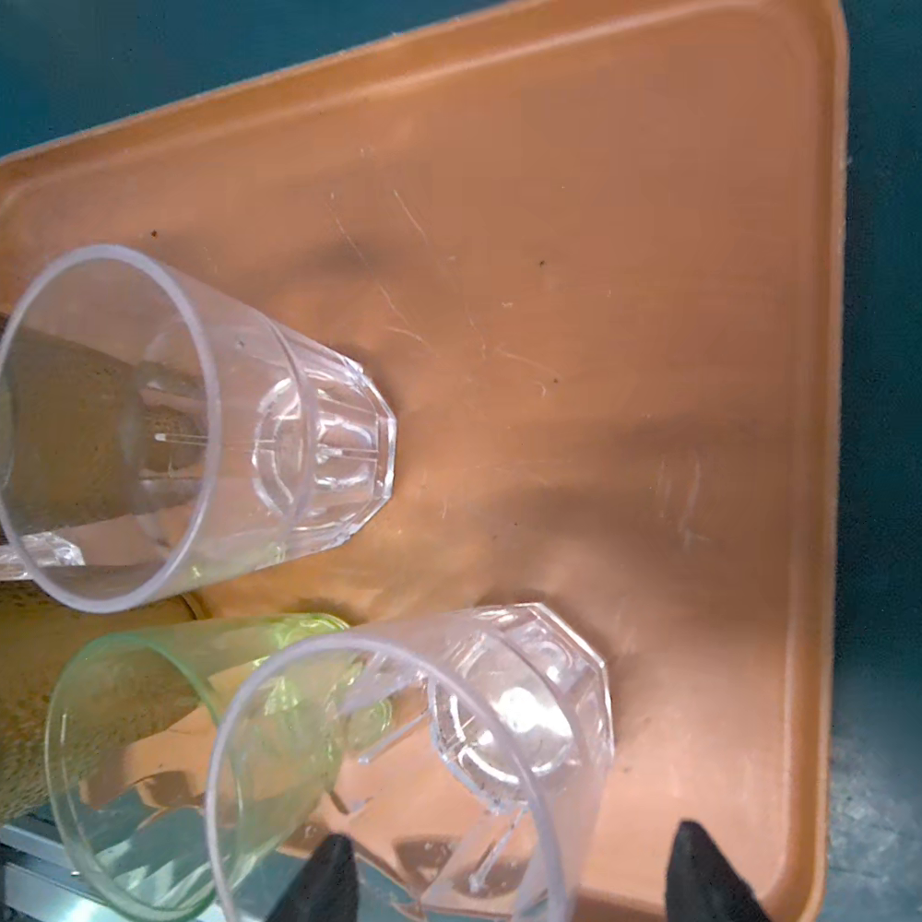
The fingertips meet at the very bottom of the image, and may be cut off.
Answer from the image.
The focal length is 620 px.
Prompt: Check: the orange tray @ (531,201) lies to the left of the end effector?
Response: no

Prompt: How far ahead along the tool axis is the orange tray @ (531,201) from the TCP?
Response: Roughly 16.2 cm.

